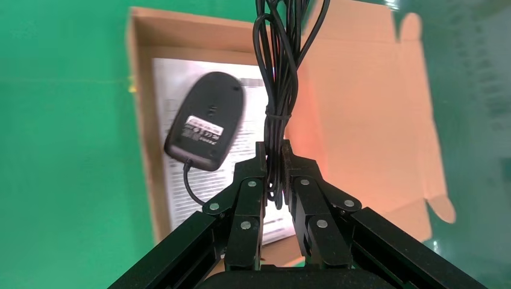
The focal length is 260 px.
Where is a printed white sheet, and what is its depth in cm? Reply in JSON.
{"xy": [163, 90], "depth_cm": 26.3}
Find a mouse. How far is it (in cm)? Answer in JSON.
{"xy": [207, 120], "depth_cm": 25.8}
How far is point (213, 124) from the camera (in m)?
0.260
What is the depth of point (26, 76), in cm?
21.1
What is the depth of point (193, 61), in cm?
28.4
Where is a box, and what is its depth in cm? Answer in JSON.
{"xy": [140, 120], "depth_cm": 23.5}
